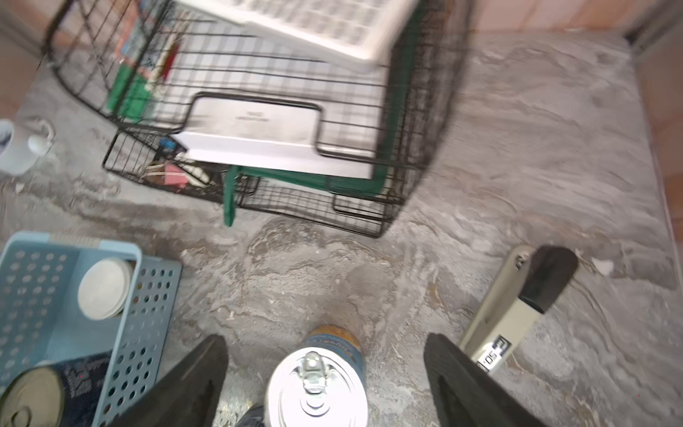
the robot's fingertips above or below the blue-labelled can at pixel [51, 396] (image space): Above
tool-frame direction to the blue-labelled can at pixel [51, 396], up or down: Down
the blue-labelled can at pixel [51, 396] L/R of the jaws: Left
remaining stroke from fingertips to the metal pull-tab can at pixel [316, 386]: 5.5 centimeters
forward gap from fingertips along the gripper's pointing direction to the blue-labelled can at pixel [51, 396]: 6.5 centimeters
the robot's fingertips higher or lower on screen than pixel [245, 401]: Higher
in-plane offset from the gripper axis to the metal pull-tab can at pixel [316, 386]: 1.0 centimeters left, 12.5 centimeters down
